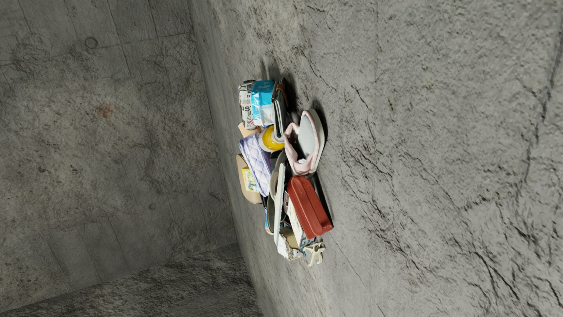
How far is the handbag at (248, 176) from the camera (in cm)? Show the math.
Endpoints: (236, 155), (257, 204)
Actual span ≈ 20.6 cm
Span in the image = √((257 − 236)² + (204 − 155)²) = 53 px
Focal length ≈ 400 px
Depth = focal length × actual span / span in the image = 400 × 20.6 / 53 = 155.5 cm
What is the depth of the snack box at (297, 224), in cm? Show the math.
Endpoints: (284, 194), (313, 243)
Actual span ≈ 15.1 cm
Span in the image = √((313 − 284)² + (243 − 194)²) = 57 px
Depth = focal length × actual span / span in the image = 400 × 15.1 / 57 = 106.0 cm
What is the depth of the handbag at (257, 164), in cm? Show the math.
Endpoints: (241, 138), (267, 195)
Actual span ≈ 19.1 cm
Span in the image = √((267 − 241)² + (195 − 138)²) = 63 px
Depth = focal length × actual span / span in the image = 400 × 19.1 / 63 = 121.3 cm
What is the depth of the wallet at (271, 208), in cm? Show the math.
Endpoints: (269, 194), (272, 230)
Actual span ≈ 11.2 cm
Span in the image = √((272 − 269)² + (230 − 194)²) = 36 px
Depth = focal length × actual span / span in the image = 400 × 11.2 / 36 = 124.4 cm
